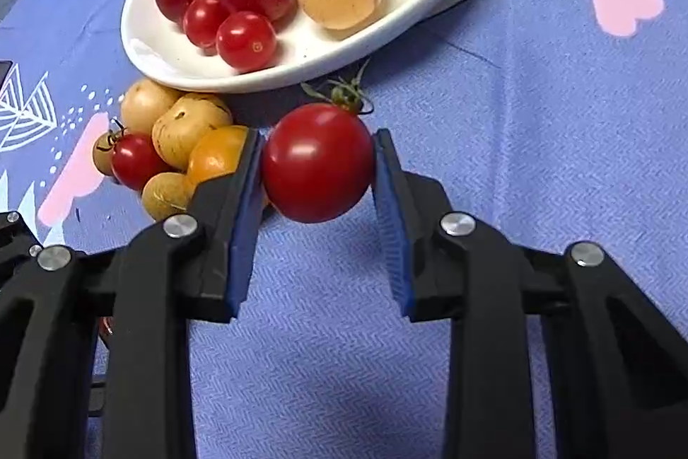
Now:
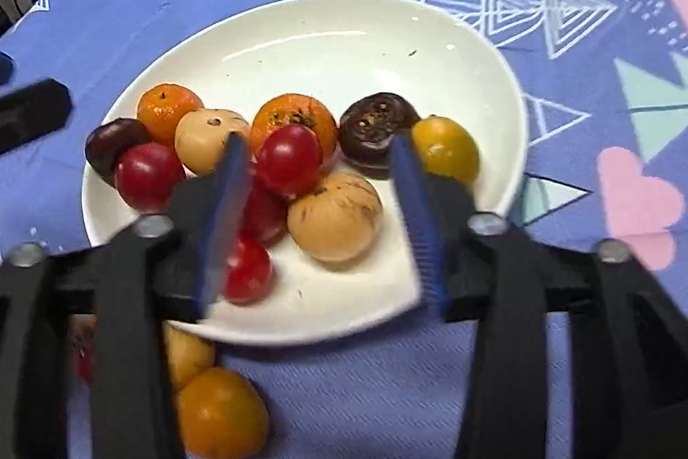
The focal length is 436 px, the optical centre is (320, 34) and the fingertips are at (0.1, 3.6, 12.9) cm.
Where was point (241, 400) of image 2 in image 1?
[250, 142]
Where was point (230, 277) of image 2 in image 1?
[239, 42]
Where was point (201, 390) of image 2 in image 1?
[212, 139]
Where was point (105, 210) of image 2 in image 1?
[144, 27]
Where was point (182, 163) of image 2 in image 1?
out of view
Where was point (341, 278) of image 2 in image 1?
[341, 40]
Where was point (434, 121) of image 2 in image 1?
out of view
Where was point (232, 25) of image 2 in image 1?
out of view
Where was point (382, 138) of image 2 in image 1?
out of view
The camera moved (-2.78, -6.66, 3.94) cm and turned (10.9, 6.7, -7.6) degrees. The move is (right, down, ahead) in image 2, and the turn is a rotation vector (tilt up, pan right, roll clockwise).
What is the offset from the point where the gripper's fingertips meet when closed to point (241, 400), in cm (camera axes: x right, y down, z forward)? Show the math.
Same point in image 1: (250, 142)
Lens distortion: too large to triangulate
Estimated depth ≈ 11.7 cm
Right of the camera ≈ -2.9 cm
Down from the camera ≈ 13.6 cm
Offset = (right, down, depth) - fingertips = (-2.9, 13.6, 11.7) - (0.1, 3.6, 12.9) = (-3.0, 10.0, -1.2) cm
Would the fingertips close on that exact spot? no
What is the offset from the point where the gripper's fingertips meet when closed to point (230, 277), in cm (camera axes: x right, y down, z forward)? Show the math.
Same point in image 1: (239, 42)
Lens distortion: too large to triangulate
Estimated depth ≈ 16.2 cm
Right of the camera ≈ -3.8 cm
Down from the camera ≈ 10.4 cm
Offset = (right, down, depth) - fingertips = (-3.8, 10.4, 16.2) - (0.1, 3.6, 12.9) = (-3.9, 6.8, 3.3) cm
Would the fingertips close on that exact spot? no
